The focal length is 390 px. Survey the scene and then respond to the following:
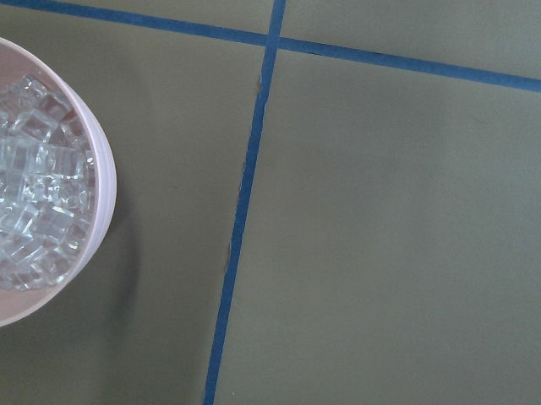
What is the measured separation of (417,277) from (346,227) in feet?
0.247

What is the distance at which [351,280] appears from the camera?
1.125 feet

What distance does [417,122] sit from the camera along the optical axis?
33.4 centimetres

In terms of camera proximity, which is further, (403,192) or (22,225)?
(403,192)

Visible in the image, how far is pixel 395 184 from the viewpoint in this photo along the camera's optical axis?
33.7cm

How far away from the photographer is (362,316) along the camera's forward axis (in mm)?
344

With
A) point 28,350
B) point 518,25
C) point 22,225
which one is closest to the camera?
point 22,225

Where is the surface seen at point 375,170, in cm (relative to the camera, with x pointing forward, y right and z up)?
(33.7, 9.0, 2.6)

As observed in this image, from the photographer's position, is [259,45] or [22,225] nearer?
[22,225]

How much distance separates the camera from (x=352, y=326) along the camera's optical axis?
345 millimetres

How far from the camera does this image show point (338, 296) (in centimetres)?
34.4

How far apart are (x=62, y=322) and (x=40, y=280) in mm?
77

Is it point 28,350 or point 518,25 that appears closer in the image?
point 518,25

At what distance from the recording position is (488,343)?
34.0 centimetres

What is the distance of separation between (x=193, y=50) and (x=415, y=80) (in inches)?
7.56

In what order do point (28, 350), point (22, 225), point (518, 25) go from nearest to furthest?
point (22, 225) → point (518, 25) → point (28, 350)

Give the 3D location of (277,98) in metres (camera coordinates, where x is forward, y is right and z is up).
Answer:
(0.338, 0.005, 0.089)

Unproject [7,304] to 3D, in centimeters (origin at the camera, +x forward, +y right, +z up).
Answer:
(29.0, -19.7, -7.7)

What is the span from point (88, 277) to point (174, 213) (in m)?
0.098

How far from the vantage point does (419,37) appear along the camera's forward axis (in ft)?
1.085

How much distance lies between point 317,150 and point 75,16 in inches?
9.57

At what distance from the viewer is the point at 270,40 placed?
0.336 metres

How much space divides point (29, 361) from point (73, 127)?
0.224 metres
